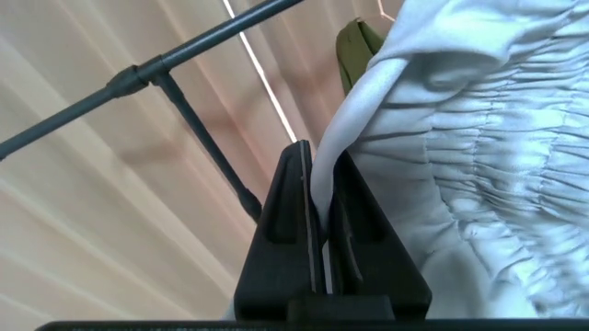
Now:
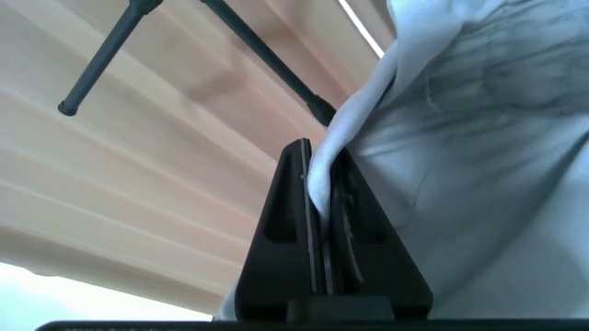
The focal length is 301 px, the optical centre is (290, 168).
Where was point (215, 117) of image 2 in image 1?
[143, 182]
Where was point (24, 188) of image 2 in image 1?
out of view
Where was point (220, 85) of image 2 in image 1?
[156, 154]
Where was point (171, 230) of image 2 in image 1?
[49, 293]
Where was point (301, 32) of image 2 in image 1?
[242, 127]
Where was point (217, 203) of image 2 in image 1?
[117, 268]
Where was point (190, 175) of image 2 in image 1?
[97, 234]
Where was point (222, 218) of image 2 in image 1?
[117, 285]
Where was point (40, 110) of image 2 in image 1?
out of view
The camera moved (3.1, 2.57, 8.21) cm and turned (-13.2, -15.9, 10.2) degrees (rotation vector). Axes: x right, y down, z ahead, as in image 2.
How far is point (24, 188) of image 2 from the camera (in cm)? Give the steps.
Match in image 1: out of view, so can't triangulate
Depth: about 80.9 cm
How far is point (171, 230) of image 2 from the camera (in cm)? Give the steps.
Match in image 1: (49, 293)
Lens distortion: small
Without the rotation = (49, 293) rotated by (13.2, 15.9, -10.2) degrees = (188, 231)
Disparity in x = 188 - 171 = 17 px
Pixels from centre = 188 - 290 = -102 px
Depth = (focal length * move right - pixels from centre * move ahead) / disparity = (301 * 3.1 - (-102) * 8.21) / 17 = (933.1 - (-837.42)) / 17 = 1770.52 / 17 = 104.1 cm
